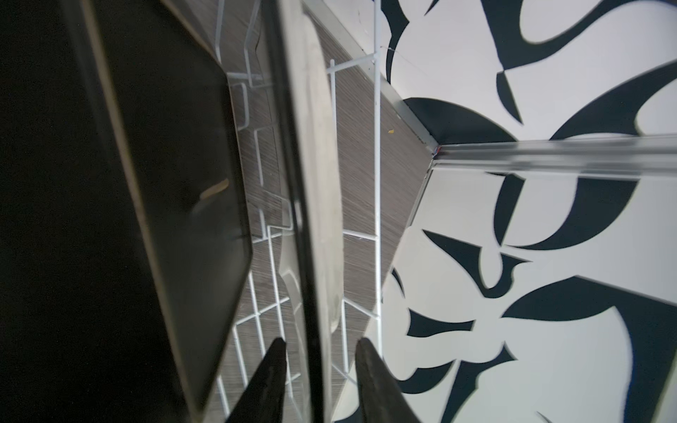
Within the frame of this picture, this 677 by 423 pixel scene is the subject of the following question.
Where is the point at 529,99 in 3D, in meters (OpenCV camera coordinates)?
(0.259, -0.135, 0.298)

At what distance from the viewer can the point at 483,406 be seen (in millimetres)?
317

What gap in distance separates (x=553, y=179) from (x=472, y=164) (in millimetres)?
112

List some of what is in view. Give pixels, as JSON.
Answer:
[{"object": "dark square plate", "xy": [165, 146]}, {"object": "upright dark-rimmed plate", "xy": [324, 204]}]

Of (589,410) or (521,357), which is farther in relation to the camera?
(521,357)

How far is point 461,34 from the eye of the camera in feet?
0.85

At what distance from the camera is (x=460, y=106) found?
35.5 centimetres

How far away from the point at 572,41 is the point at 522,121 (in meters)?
0.12

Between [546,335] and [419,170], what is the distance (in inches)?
10.65

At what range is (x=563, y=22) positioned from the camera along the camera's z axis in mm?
215

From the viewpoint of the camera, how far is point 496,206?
1.278ft

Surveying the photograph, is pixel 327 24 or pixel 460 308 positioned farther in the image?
pixel 460 308

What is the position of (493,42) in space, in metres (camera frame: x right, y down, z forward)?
(0.183, -0.173, 0.255)

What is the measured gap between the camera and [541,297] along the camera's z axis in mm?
313

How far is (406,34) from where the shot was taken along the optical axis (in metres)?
0.29

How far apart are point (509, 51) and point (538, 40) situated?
0.02 m

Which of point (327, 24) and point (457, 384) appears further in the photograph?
point (457, 384)

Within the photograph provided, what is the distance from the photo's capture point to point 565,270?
0.30m
